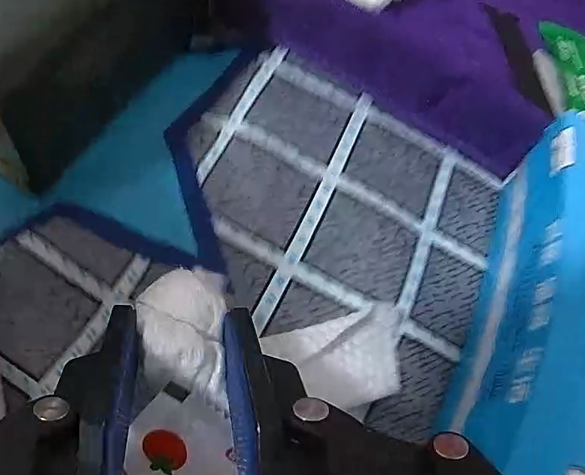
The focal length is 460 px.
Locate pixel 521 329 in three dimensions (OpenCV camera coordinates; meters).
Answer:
(0.065, 0.026, 0.117)

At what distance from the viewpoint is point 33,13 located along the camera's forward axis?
0.106 meters

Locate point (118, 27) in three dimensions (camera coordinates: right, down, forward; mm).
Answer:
(-54, -69, 132)

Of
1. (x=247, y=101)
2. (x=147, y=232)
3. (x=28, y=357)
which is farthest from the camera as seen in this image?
(x=247, y=101)

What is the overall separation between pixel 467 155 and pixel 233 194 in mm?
104

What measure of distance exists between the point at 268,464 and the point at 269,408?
0.041 feet

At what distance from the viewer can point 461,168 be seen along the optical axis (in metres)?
0.190

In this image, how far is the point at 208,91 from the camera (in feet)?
0.587

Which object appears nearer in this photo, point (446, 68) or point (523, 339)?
point (523, 339)

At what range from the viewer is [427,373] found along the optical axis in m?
0.149

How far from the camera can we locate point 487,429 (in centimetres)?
10.5

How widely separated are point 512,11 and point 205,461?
304 millimetres

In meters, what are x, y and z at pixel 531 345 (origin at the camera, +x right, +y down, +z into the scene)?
(0.063, 0.028, 0.107)

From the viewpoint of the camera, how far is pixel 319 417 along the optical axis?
80 mm

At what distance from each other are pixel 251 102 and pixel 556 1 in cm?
26.2

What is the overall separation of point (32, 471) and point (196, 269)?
0.310 feet

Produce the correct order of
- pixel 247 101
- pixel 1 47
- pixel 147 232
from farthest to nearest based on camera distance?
pixel 247 101, pixel 147 232, pixel 1 47

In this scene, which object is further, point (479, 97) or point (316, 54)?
point (316, 54)

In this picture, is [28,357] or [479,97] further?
[479,97]

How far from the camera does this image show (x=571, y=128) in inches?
5.47

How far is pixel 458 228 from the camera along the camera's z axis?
0.178 m

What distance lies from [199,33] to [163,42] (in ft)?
0.089

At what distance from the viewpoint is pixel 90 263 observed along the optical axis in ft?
0.457
